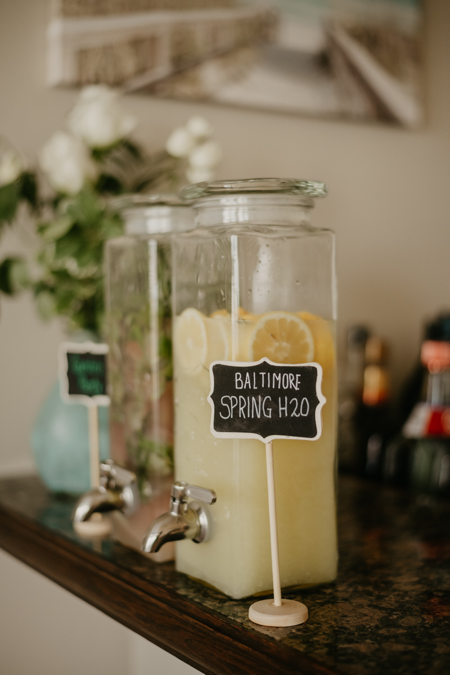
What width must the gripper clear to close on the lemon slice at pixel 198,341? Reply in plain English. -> roughly 4.5 centimeters
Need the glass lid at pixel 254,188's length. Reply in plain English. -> Roughly 10.6 centimeters.
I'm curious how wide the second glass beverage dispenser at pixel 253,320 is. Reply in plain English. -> 11.6 centimeters
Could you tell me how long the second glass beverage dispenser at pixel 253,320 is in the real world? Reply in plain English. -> Probably 30.0 centimeters.
